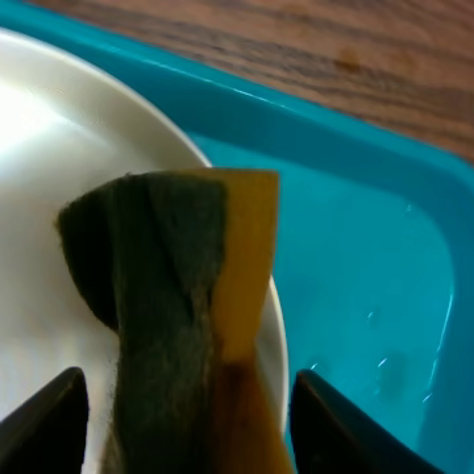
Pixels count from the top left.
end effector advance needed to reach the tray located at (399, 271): 6.0 cm
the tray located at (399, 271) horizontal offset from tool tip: Right 7.5 cm
